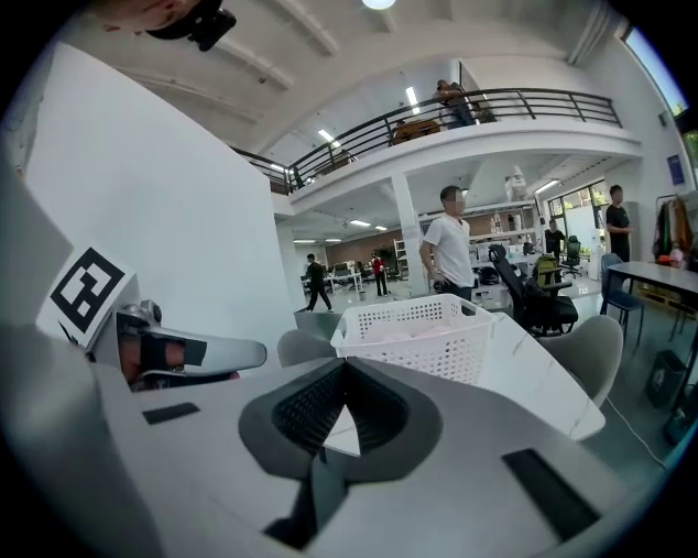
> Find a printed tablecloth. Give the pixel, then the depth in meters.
This image doesn't seem to have a printed tablecloth in it.
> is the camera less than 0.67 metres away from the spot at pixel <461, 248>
No.
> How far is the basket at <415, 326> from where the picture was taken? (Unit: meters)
Around 0.57 metres.
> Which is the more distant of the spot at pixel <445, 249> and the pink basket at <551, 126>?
I don't see a pink basket.
